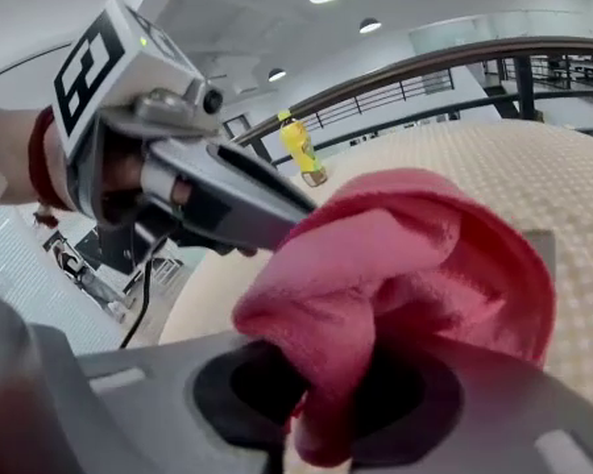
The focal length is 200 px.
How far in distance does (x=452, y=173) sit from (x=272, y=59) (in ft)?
22.648

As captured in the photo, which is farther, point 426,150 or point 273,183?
point 426,150

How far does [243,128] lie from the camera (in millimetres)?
6504

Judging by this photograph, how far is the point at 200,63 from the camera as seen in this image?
3.556 m

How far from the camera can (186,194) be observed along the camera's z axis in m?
0.104

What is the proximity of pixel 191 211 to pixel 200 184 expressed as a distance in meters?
0.016

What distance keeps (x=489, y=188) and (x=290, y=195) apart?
294 mm

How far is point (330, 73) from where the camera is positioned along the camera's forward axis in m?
5.295

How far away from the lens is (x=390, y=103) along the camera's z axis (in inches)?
216.57

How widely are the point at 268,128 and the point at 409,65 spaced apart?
0.799 metres

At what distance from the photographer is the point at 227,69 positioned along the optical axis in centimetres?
380.5

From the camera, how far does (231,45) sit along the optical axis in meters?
3.693

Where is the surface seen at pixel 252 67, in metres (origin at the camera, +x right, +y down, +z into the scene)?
(-1.369, -4.431, 4.269)

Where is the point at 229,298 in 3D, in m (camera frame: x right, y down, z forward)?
(-0.133, 0.121, 0.392)

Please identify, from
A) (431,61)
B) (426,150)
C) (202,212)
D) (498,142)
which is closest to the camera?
(202,212)

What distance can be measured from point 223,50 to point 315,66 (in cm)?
303.5

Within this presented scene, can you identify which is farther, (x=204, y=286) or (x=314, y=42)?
(x=314, y=42)

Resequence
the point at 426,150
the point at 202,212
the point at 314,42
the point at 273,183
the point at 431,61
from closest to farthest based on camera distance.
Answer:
the point at 202,212 < the point at 273,183 < the point at 426,150 < the point at 431,61 < the point at 314,42

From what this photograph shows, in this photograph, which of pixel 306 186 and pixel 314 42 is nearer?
pixel 306 186

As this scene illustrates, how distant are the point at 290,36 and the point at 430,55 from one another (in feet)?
19.863

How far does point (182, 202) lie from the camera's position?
0.105 meters

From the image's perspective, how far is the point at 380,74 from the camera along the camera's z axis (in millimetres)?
613

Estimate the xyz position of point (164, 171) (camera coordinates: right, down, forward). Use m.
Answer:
(-0.075, -0.034, 0.100)
